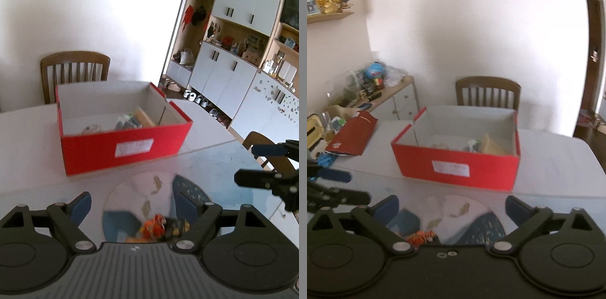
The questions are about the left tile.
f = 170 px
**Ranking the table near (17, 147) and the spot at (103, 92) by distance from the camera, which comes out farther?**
Farther: the spot at (103, 92)

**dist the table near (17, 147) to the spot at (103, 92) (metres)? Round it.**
Roughly 0.27 m in a straight line.

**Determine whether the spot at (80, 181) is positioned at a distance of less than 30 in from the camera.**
Yes.

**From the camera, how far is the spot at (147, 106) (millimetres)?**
I'd say 532 mm.

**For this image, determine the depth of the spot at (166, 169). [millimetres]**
Depth: 402 mm.

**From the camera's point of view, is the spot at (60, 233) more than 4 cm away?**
Yes.

